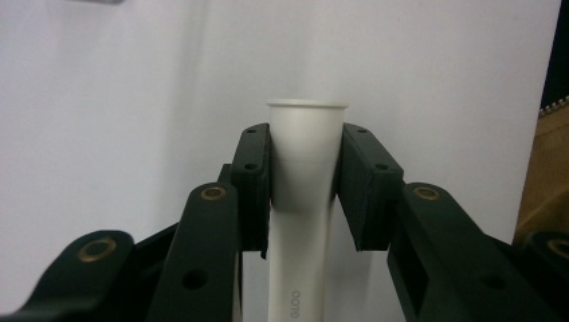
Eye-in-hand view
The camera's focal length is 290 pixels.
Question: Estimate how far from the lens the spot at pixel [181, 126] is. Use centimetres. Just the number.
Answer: 15.6

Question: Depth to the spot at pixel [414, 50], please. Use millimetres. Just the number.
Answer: 140

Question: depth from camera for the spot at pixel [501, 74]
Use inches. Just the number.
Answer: 5.3

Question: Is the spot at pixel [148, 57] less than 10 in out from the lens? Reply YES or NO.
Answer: YES

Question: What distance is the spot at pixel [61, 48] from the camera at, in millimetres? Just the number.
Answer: 168

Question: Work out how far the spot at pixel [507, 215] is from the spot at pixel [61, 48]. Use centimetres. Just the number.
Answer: 25.2

